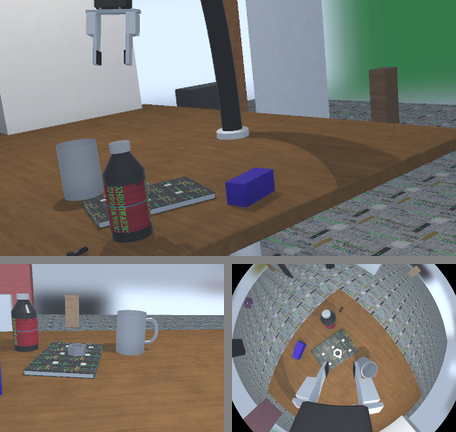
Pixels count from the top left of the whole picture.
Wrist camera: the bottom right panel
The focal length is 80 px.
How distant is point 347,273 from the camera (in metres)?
0.959

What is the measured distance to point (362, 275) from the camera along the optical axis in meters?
0.978

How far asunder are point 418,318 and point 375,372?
2001mm

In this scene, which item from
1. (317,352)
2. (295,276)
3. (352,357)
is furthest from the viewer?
(295,276)

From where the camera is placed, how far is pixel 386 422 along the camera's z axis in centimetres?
49.7

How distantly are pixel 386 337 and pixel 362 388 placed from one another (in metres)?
0.415

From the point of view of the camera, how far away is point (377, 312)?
1054 mm

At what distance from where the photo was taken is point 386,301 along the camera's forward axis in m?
1.047

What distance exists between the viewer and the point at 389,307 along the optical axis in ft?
3.475

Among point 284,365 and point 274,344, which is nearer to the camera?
point 284,365

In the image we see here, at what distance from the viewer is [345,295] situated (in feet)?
1.215

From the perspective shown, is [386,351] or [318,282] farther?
[318,282]

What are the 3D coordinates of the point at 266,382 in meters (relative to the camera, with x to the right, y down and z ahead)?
(-1.817, 0.812, 1.017)

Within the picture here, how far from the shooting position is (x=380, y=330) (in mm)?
399

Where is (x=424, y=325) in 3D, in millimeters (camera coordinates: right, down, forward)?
(2119, -584, 1154)

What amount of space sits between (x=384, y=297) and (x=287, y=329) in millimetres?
1742

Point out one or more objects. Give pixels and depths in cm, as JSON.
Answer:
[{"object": "book", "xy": [331, 345], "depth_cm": 37.8}, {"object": "mug", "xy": [367, 368], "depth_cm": 39.1}, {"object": "bottle", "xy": [328, 319], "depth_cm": 26.0}, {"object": "nut", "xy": [337, 356], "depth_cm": 36.4}, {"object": "block", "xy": [298, 350], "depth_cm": 34.1}, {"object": "bolt", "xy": [341, 309], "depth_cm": 36.7}]

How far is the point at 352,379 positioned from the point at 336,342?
0.228 metres
